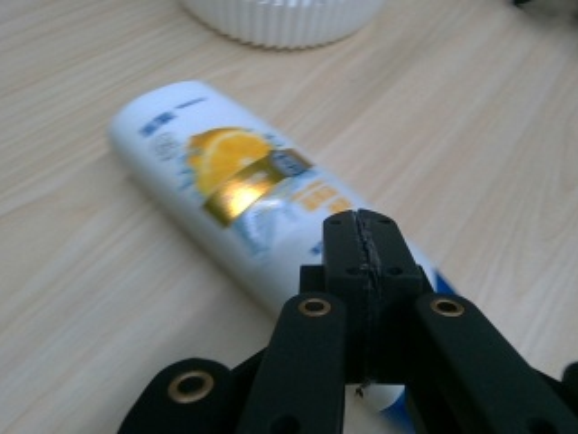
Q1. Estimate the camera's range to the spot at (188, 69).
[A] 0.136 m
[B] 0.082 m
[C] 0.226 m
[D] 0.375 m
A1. [C] 0.226 m

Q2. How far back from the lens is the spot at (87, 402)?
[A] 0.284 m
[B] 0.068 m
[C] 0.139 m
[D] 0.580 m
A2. [C] 0.139 m

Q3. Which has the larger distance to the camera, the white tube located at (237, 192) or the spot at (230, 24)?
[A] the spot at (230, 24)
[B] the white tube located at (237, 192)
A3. [A] the spot at (230, 24)

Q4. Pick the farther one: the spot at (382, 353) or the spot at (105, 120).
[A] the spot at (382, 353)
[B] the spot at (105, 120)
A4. [B] the spot at (105, 120)

